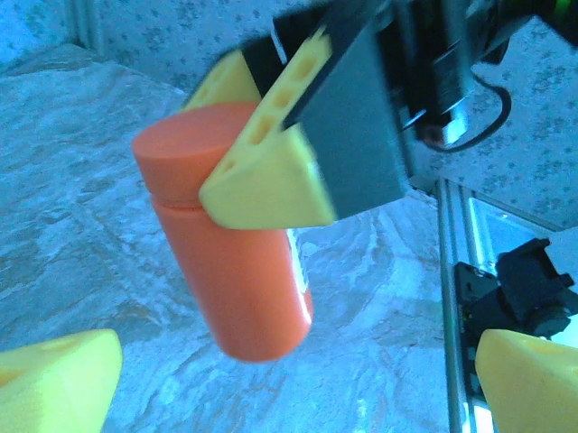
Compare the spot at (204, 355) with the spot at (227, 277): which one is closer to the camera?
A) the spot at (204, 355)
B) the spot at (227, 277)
B)
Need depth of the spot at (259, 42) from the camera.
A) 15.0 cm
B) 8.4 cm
A)
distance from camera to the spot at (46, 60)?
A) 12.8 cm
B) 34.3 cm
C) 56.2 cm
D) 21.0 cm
C)
